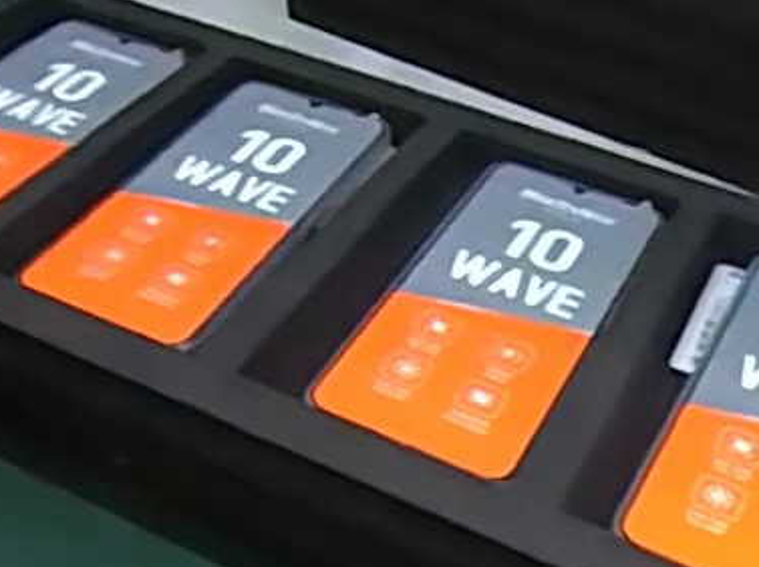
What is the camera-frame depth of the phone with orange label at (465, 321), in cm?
47.7
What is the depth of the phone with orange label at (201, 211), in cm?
51.8
